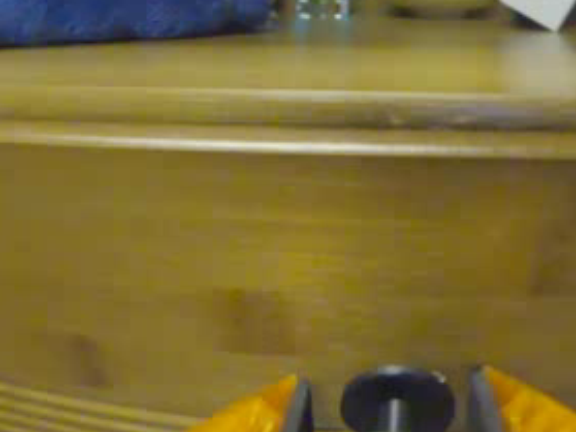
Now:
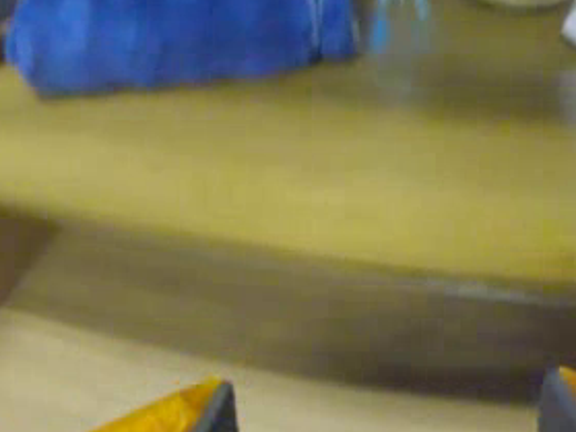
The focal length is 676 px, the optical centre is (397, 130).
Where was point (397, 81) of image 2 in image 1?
[321, 36]
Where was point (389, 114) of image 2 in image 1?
[314, 47]
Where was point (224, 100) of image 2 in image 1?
[121, 45]
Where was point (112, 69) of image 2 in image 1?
out of view
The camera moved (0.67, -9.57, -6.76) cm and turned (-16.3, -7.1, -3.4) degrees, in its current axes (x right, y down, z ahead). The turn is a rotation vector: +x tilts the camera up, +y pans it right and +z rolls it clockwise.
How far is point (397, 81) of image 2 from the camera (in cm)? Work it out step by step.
Match in image 1: (321, 36)
Lens distortion: too large to triangulate
Estimated depth ≈ 32.5 cm
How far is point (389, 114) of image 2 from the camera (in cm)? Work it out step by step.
Match in image 1: (314, 47)
Lens distortion: too large to triangulate
Estimated depth ≈ 29.5 cm
